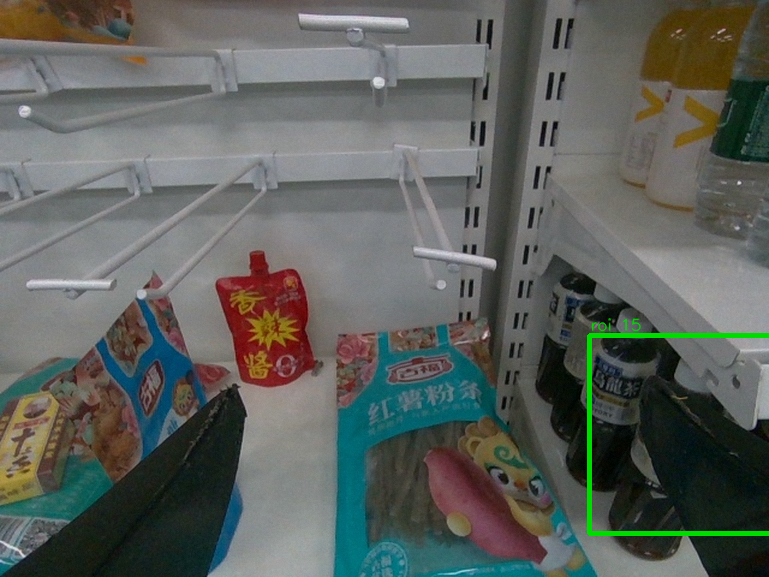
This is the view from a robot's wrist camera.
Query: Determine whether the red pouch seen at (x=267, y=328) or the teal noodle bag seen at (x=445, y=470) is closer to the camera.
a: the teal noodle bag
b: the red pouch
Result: a
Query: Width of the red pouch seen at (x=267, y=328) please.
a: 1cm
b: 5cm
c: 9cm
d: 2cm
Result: c
